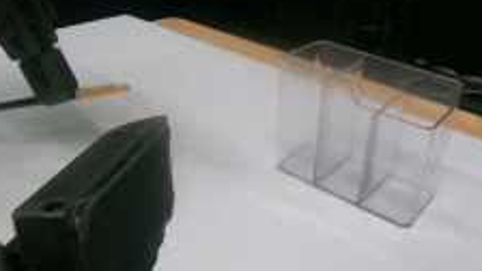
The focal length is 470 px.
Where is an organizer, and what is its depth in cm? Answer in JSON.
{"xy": [379, 162], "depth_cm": 33.8}
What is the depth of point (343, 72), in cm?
36.1
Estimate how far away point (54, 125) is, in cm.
43.8
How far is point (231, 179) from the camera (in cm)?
38.7
